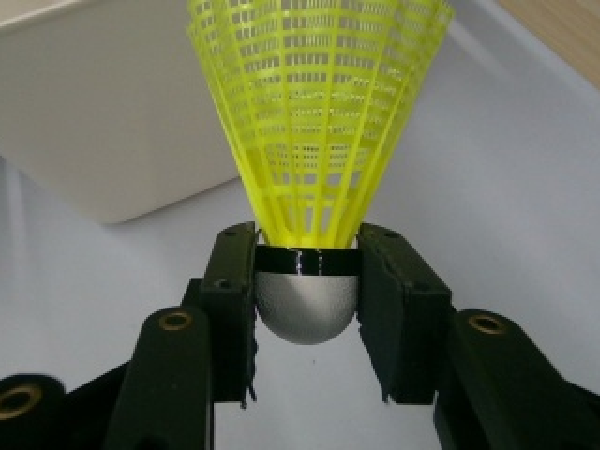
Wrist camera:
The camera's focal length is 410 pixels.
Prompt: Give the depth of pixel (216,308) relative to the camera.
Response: Maybe 2.8 in.

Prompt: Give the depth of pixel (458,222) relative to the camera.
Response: Maybe 9.7 in.

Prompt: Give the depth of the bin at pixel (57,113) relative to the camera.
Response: Maybe 6.3 in.

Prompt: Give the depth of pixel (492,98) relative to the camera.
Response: Maybe 11.3 in.

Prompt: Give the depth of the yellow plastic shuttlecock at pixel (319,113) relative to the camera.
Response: Maybe 3.3 in.

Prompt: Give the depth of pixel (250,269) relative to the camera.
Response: Maybe 3.2 in.

